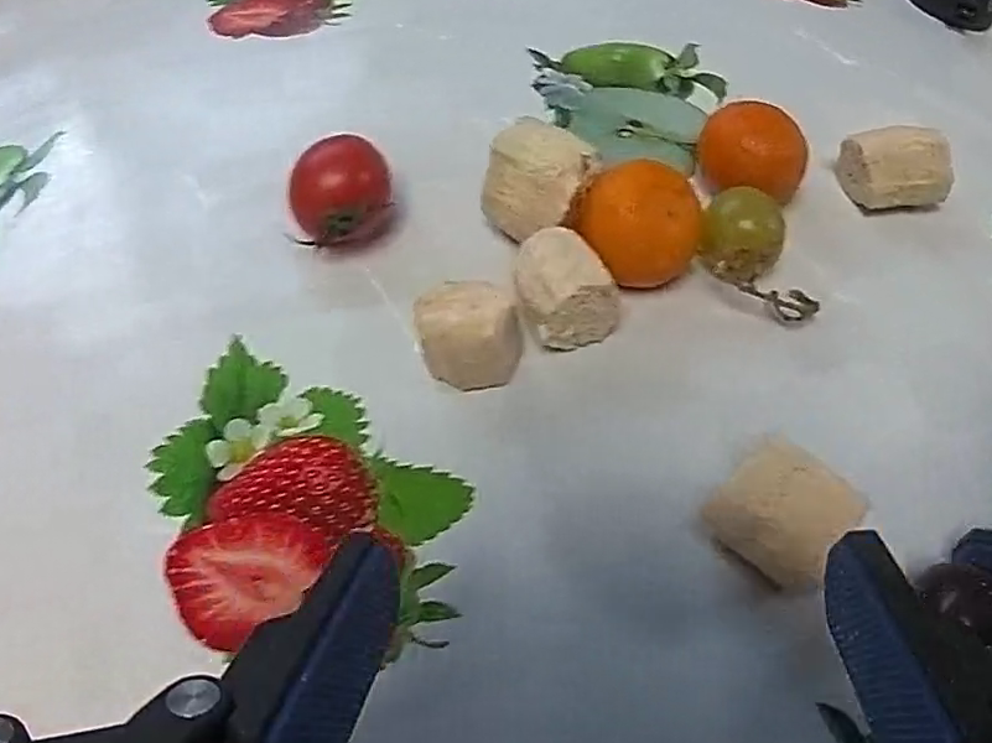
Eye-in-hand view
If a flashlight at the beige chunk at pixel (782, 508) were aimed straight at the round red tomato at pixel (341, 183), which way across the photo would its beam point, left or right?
Left
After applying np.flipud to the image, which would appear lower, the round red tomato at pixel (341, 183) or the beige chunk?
The round red tomato
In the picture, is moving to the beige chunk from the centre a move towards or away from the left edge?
Away from
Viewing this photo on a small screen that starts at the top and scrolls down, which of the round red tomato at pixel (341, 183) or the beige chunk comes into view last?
The beige chunk
